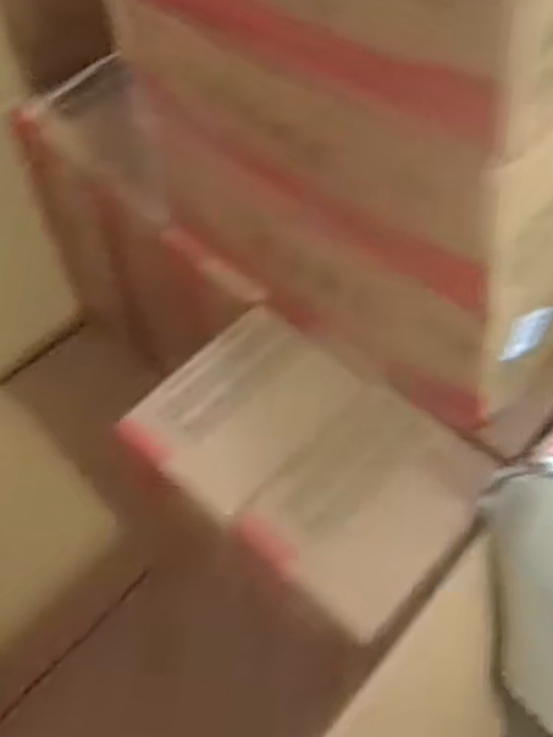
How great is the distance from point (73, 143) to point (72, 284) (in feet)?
0.984

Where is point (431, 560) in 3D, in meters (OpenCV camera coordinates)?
(0.088, 0.107, 0.486)

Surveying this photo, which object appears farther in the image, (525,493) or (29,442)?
(29,442)

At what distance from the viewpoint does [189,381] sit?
0.590 m

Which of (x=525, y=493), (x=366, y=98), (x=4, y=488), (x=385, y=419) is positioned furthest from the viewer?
(x=4, y=488)

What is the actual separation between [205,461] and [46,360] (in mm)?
523

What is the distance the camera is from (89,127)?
713 millimetres

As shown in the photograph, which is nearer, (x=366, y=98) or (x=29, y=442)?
(x=366, y=98)

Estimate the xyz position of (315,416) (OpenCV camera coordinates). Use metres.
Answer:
(0.026, 0.030, 0.561)

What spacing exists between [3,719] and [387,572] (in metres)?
0.458

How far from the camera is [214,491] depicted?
0.543 metres

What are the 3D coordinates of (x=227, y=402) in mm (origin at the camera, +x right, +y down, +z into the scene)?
(-31, 21, 578)

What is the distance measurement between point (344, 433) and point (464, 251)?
175mm

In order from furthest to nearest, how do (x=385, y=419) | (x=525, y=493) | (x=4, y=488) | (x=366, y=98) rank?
(x=4, y=488), (x=385, y=419), (x=525, y=493), (x=366, y=98)

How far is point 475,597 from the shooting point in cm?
49.2

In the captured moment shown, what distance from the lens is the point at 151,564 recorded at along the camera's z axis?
88.7 cm

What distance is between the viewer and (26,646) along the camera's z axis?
0.837 metres

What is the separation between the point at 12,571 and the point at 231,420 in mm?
568

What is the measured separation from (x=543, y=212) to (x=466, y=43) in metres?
0.127

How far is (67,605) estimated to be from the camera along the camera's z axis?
2.838 ft

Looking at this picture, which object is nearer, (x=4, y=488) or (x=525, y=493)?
(x=525, y=493)

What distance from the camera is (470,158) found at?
370mm

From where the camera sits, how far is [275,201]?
534 mm
